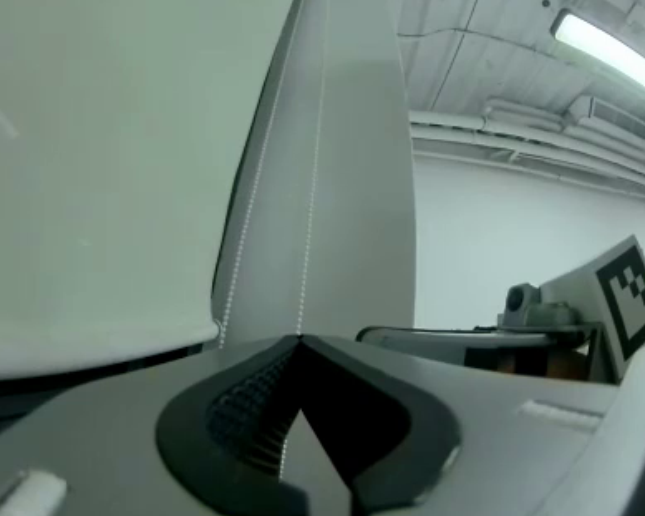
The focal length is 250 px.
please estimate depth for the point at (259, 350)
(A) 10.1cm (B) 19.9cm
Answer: A
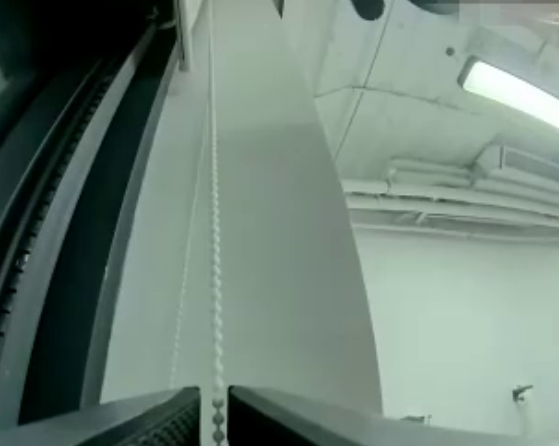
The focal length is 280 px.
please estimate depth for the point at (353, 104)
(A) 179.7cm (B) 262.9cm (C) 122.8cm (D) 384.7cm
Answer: A
